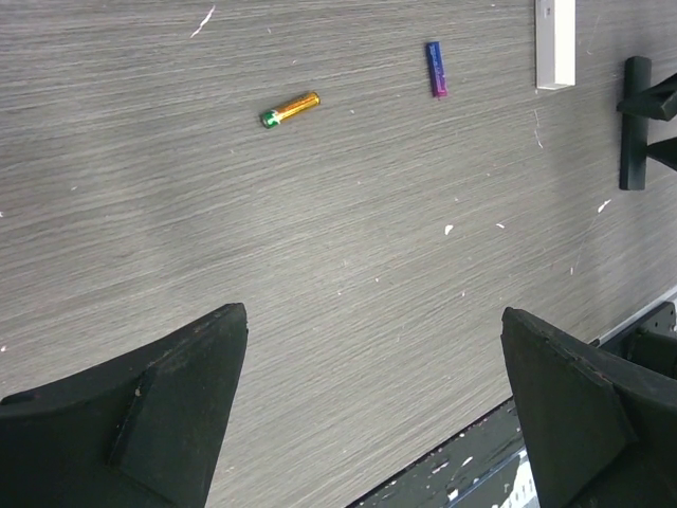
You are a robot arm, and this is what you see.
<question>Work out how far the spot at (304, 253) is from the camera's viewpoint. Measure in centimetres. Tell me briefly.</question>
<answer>In this image, the depth of the spot at (304, 253) is roughly 33.8 centimetres.</answer>
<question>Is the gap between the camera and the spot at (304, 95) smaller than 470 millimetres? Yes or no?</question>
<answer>Yes.</answer>
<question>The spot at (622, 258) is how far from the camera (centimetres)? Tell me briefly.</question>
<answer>The z-distance from the camera to the spot at (622, 258) is 52.3 centimetres.</answer>
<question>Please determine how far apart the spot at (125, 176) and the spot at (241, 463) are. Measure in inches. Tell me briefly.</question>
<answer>The distance from the spot at (125, 176) to the spot at (241, 463) is 8.2 inches.</answer>
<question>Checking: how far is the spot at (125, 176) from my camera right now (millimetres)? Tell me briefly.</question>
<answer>The distance from the camera to the spot at (125, 176) is 282 millimetres.</answer>
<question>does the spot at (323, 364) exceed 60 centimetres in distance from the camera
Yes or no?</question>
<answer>No.</answer>
